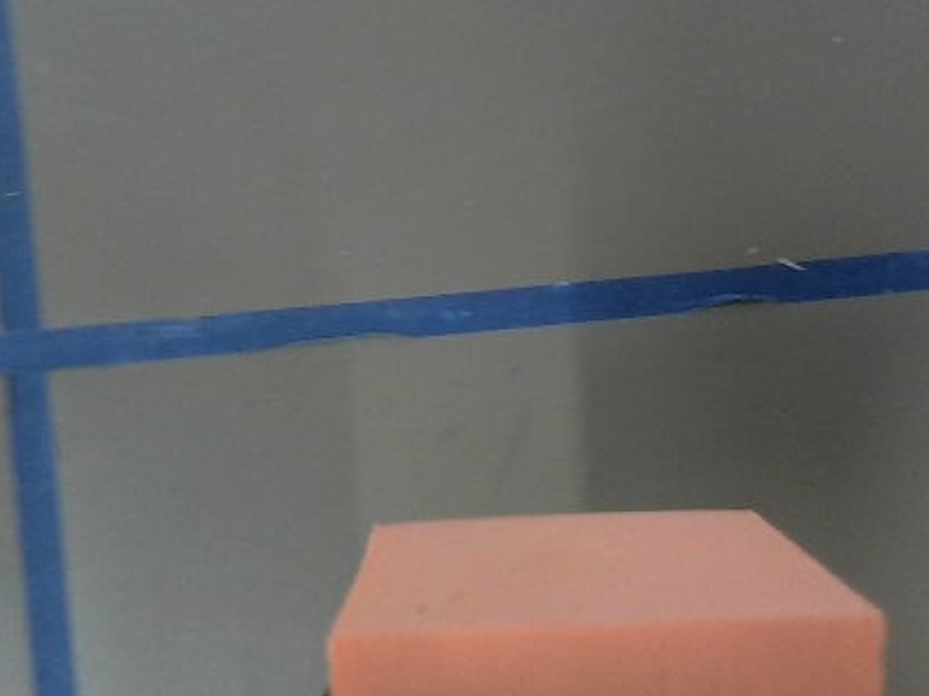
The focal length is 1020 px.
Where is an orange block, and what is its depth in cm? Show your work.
Pixel: (646, 681)
Opposite edges: (332, 681), (881, 681)
Size in the image = 881 - 332 = 549 px
Physical size ≈ 5.8 cm
Depth = focal length · physical size / size in the image = 1020 · 5.8 / 549 = 10.8 cm
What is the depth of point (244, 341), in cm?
24.4
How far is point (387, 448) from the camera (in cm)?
24.5
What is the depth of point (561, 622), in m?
0.11
